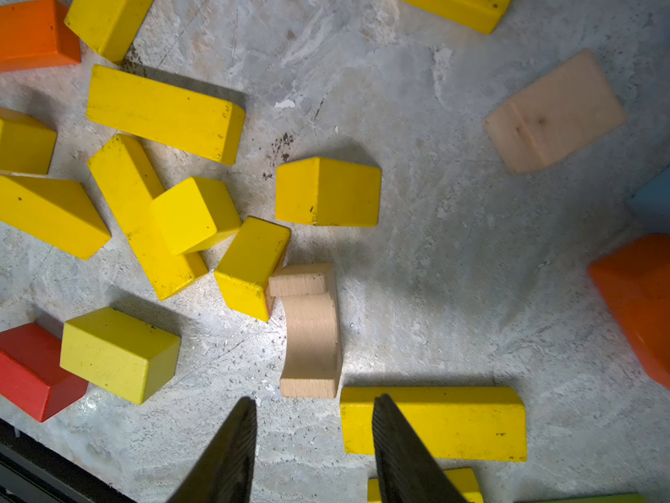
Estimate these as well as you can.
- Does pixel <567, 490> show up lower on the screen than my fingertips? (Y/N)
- Y
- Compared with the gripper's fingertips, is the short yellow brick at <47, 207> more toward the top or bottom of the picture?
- top
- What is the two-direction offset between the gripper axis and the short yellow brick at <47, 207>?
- 15.2 centimeters to the left, then 3.5 centimeters up
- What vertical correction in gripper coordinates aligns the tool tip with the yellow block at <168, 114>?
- 8.1 centimeters up
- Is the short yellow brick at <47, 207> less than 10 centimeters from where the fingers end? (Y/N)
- N
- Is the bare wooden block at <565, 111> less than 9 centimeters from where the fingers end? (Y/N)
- N
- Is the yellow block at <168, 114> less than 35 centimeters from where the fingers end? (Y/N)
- Y
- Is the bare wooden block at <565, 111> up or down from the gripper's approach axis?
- up
